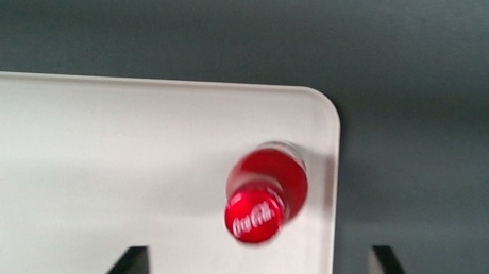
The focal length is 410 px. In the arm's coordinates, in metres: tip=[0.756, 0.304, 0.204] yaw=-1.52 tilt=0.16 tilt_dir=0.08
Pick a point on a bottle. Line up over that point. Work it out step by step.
Bottle: at (267, 193)
Where the gripper would land: (260, 235)
Offset right in the picture ≈ 0.003 m
Offset up in the picture ≈ 0.019 m
Picture right, in the arm's axes = (cos(yaw), sin(yaw)) = (cos(-1.52), sin(-1.52)) = (0.051, -0.999)
Picture up, in the arm's axes = (-sin(yaw), cos(yaw)) = (0.999, 0.051)
Move = offset right × picture right + offset up × picture up = 0.003 × (0.051, -0.999) + 0.019 × (0.999, 0.051) = (0.019, -0.002) m
Target = tip + move = (0.756, 0.304) + (0.019, -0.002) = (0.775, 0.302) m
Length of the move = √(0.019² + (-0.002)²) = 0.019 m
Already lined up (within 0.02 m)? 0.019 < 0.02, so yes
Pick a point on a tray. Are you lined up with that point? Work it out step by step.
Tray: at (64, 178)
Where the gripper would land: (260, 235)
Offset right in the picture ≈ -0.188 m
Offset up in the picture ≈ 0.008 m
Picture right, in the arm's axes = (cos(yaw), sin(yaw)) = (cos(-1.52), sin(-1.52)) = (0.051, -0.999)
Picture up, in the arm's axes = (-sin(yaw), cos(yaw)) = (0.999, 0.051)
Move = offset right × picture right + offset up × picture up = -0.188 × (0.051, -0.999) + 0.008 × (0.999, 0.051) = (-0.002, 0.188) m
Target = tip + move = (0.756, 0.304) + (-0.002, 0.188) = (0.754, 0.492) m
Length of the move = √((-0.002)² + 0.188²) = 0.188 m
Lined up (within 0.02 m)? 0.188 ≥ 0.02, so no
